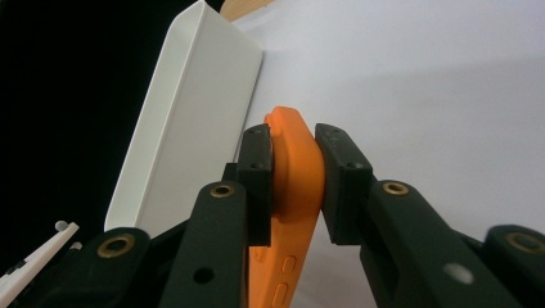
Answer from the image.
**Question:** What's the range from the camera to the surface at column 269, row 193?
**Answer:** 0.077 metres

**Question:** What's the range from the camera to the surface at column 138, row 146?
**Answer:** 0.351 metres

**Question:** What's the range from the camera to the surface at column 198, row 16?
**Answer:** 0.334 metres

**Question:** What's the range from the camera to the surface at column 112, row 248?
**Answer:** 0.061 metres

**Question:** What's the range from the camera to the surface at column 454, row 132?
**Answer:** 0.174 metres

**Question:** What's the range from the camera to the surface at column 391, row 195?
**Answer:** 0.070 metres

